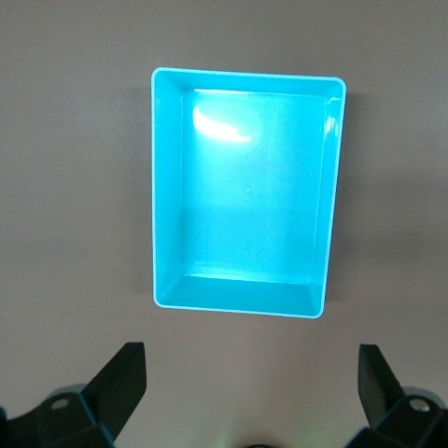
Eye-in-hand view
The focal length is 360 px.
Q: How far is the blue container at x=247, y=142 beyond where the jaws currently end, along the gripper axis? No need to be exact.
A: approx. 41 centimeters
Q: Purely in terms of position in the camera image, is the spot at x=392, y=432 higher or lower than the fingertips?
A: lower
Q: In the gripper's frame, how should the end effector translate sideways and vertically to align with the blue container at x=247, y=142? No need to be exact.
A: left: 3 centimeters; up: 16 centimeters
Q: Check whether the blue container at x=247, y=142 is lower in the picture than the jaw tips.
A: no
